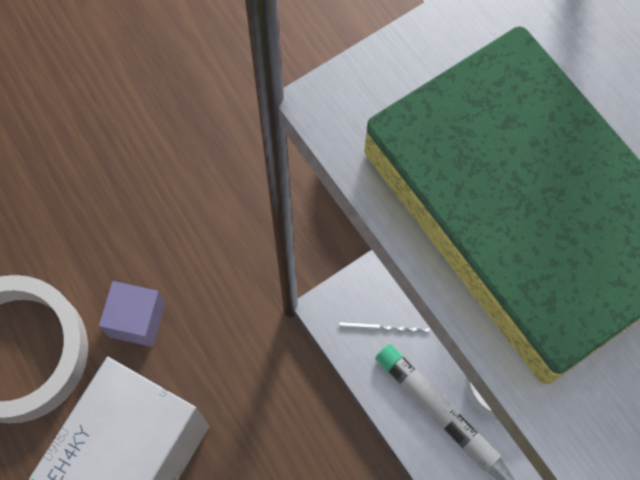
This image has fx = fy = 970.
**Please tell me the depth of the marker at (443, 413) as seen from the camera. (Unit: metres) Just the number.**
0.624

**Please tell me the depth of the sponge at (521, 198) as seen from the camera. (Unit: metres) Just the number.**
0.335

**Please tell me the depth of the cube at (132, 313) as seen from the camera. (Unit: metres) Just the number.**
0.645

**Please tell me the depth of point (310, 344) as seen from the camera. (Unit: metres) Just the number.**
0.671

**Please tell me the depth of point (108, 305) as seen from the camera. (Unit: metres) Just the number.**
0.647

